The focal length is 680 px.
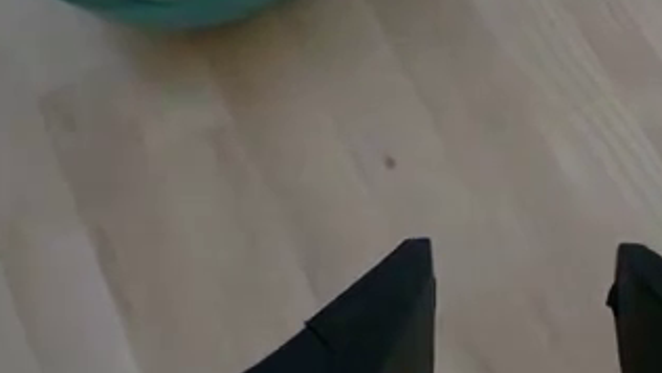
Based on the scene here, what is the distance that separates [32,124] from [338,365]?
350 mm

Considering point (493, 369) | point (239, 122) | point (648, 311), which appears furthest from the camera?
point (239, 122)

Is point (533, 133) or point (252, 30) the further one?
point (252, 30)

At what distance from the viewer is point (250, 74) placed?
0.36m

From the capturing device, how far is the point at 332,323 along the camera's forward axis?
0.08 m

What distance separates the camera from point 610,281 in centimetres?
30.0

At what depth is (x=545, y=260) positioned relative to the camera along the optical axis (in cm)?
30.8

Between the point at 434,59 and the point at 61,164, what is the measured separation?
0.645 feet

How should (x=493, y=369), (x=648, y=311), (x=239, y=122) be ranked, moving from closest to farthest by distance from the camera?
(x=648, y=311), (x=493, y=369), (x=239, y=122)

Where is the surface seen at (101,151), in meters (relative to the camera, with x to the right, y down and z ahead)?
(-0.114, -0.018, 0.368)

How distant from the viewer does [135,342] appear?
1.126ft

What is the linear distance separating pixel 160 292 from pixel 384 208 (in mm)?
114

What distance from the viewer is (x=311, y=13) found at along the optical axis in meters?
0.36

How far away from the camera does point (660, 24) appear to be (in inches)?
12.53

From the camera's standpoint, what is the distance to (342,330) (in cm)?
7.6

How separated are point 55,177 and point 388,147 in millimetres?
170

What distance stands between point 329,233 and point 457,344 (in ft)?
0.26

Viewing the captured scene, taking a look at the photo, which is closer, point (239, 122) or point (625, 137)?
point (625, 137)

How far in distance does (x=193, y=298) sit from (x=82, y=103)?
12.0 centimetres

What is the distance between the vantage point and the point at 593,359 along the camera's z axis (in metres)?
0.29

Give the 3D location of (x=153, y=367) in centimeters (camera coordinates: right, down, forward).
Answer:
(-8.0, 8.4, 33.9)

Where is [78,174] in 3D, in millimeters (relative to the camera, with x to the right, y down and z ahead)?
(-124, -6, 368)

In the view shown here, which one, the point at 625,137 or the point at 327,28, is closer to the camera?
the point at 625,137
